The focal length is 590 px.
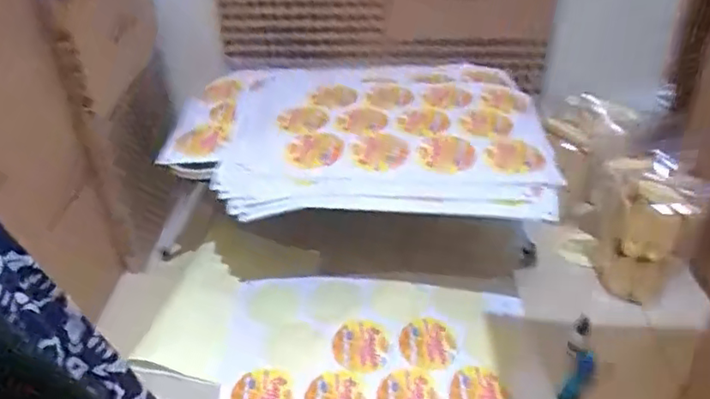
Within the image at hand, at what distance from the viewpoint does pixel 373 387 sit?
873 mm

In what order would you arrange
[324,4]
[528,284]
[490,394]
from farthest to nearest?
1. [324,4]
2. [528,284]
3. [490,394]

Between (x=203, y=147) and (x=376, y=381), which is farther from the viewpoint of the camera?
(x=203, y=147)

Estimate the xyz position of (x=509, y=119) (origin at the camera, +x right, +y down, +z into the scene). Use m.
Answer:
(0.270, -0.138, 1.030)

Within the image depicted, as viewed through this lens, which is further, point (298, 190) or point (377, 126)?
point (377, 126)

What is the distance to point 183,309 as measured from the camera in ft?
3.531

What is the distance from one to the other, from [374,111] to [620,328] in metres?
0.564

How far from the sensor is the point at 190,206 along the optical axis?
113.0cm

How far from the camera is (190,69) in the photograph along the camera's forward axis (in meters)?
1.244

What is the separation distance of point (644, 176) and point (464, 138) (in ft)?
0.938

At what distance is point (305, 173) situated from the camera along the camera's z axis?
0.928 m

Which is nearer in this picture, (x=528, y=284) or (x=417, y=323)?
(x=417, y=323)

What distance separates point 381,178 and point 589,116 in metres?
0.466

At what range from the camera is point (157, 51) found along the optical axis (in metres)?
1.049

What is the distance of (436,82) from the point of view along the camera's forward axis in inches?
44.09

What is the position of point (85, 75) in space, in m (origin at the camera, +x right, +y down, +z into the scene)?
(-0.398, -0.182, 0.873)

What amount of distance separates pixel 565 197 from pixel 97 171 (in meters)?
0.903

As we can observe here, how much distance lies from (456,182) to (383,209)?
11.6 centimetres

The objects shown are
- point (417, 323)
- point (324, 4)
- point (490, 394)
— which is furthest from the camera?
point (324, 4)

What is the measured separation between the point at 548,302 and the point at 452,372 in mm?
301

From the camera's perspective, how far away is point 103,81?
35.44 inches

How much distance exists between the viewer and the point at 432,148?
0.946m

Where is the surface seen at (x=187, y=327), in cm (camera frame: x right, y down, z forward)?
(-30.8, 23.5, 107.2)
